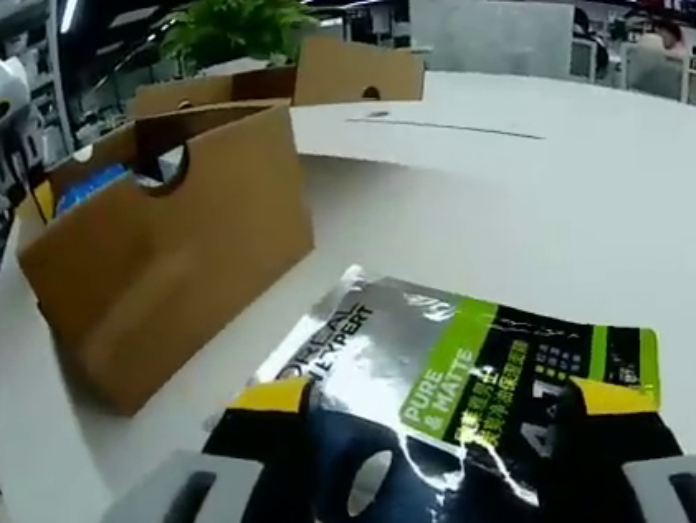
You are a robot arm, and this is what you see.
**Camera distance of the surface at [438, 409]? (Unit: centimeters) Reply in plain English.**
11.6 centimeters, roughly.

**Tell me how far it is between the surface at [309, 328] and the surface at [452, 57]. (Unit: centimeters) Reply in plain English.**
Roughly 106.7 centimeters in a straight line.

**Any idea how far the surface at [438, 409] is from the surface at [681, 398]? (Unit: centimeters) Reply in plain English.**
They're about 10.3 centimeters apart.

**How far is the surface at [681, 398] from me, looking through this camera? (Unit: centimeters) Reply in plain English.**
I'd estimate 8.3 centimeters.

